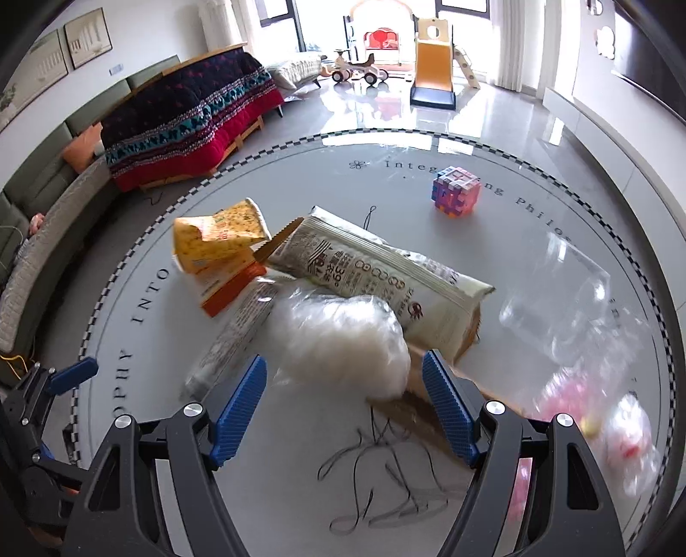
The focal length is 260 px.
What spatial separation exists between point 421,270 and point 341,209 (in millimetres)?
139

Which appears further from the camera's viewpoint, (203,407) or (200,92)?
(200,92)

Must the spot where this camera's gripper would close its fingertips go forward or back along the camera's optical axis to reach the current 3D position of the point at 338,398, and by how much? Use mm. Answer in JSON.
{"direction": "forward", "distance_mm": 41}

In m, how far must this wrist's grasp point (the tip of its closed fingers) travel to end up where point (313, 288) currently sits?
0.071

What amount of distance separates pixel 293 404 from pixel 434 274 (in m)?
0.133

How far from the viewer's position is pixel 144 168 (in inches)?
41.73

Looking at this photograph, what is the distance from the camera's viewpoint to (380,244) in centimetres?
18.4

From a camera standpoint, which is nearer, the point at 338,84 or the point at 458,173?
the point at 458,173

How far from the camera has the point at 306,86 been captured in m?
1.931

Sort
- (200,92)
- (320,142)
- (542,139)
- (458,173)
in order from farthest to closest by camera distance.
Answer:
(542,139) → (200,92) → (320,142) → (458,173)

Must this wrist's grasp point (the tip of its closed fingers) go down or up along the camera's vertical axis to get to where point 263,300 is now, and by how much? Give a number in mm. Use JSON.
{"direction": "up", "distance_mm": 26}

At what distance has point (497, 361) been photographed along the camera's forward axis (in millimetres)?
167

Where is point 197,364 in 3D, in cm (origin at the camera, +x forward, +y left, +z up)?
(18.8, 12.0, -6.4)

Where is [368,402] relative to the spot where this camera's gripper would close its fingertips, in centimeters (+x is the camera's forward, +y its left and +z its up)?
(3.7, -1.6, -4.2)

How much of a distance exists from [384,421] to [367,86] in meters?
2.697

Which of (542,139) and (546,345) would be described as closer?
(546,345)

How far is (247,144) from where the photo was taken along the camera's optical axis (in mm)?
1390

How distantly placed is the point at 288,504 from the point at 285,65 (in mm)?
2088

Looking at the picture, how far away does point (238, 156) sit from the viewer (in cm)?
130.2

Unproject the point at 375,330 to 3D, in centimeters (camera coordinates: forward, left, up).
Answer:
(13.0, -1.6, -2.2)

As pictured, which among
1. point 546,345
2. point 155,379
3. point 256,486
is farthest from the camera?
point 155,379

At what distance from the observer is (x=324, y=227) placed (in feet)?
0.647

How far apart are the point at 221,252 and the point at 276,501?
0.193 meters

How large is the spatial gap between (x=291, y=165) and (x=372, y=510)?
1.314 feet

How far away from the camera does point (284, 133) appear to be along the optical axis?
1.407 meters

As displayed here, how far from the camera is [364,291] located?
173mm

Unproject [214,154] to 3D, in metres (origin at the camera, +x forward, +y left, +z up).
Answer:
(1.046, 0.625, 0.650)
